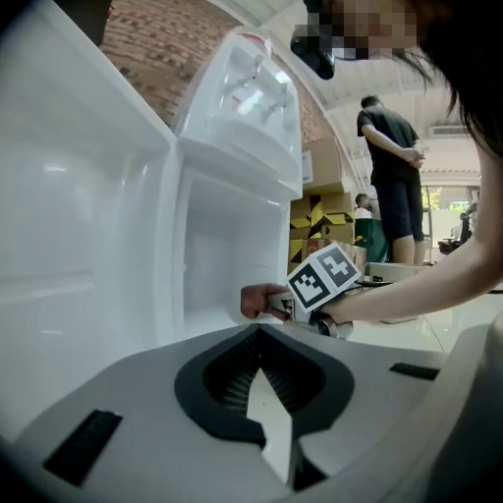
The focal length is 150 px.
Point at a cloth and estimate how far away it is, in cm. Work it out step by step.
Location: (255, 300)
Edge pixels: (263, 314), (264, 284)
Apparent size = √((264 - 263)² + (314 - 284)²) = 30 px
True size ≈ 7.1 cm
Distance from the camera = focal length × true size / apparent size = 150 × 7.1 / 30 = 35.5 cm
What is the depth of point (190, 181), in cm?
19.5
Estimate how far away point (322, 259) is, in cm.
18.6
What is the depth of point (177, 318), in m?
0.182
